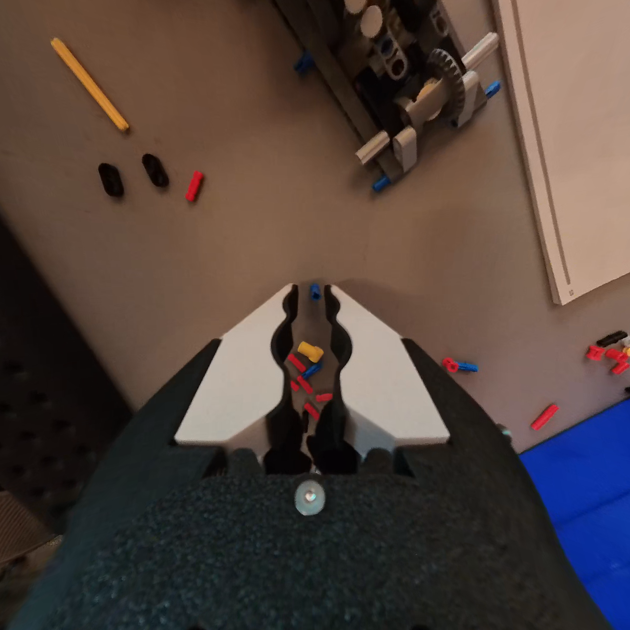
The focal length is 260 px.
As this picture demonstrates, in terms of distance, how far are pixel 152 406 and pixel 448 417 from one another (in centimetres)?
7.8

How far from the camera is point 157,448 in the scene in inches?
2.43

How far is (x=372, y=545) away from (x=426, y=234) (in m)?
0.151

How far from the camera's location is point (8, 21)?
0.117 m

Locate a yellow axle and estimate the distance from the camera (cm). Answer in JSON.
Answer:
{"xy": [90, 85], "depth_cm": 12.2}

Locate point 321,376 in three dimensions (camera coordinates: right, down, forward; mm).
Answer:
(4, 42, 183)

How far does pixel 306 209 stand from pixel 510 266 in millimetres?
130

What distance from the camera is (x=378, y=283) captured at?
0.538 feet

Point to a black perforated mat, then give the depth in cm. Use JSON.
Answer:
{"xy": [34, 375], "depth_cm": 15.2}

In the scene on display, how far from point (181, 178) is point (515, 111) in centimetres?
17.7

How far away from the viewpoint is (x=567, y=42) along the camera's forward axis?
12.7cm

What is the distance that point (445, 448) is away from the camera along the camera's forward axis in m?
0.062

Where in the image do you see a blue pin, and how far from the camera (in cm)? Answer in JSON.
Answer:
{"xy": [314, 292], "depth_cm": 15.7}

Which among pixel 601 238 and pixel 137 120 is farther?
pixel 601 238

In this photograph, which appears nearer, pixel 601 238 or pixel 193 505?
pixel 193 505

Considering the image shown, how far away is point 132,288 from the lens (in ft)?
0.518

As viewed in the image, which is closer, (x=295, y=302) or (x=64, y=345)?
(x=295, y=302)

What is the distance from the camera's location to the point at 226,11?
120mm

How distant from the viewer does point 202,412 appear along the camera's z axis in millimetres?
70

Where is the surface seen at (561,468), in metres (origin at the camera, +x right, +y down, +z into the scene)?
(0.176, 0.110, 0.189)

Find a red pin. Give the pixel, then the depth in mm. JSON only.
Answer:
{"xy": [194, 185], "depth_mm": 138}
